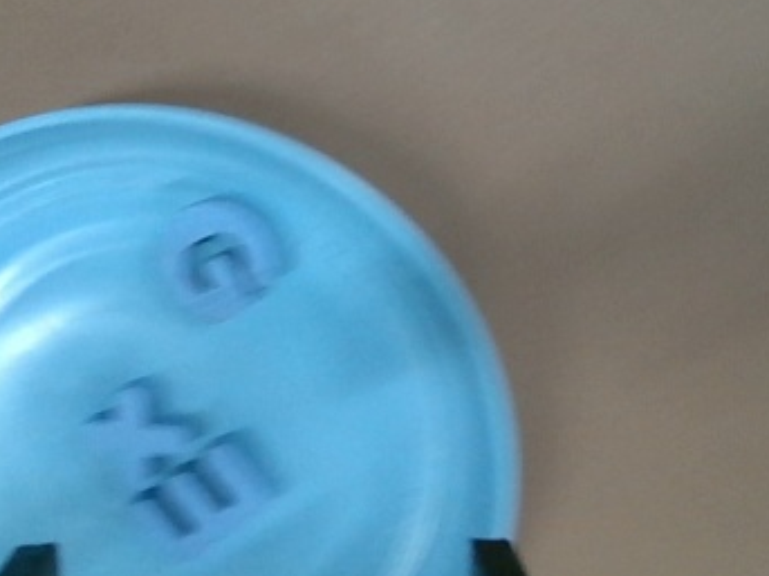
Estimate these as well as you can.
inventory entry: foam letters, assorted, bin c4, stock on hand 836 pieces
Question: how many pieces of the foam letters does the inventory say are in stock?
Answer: the inventory lists 836 pieces in stock.

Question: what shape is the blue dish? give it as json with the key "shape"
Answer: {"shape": "round"}

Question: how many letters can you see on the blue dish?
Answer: there are three letters on it.

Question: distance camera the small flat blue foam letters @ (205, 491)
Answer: about 24.6 cm

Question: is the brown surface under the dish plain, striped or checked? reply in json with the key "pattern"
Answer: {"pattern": "plain"}

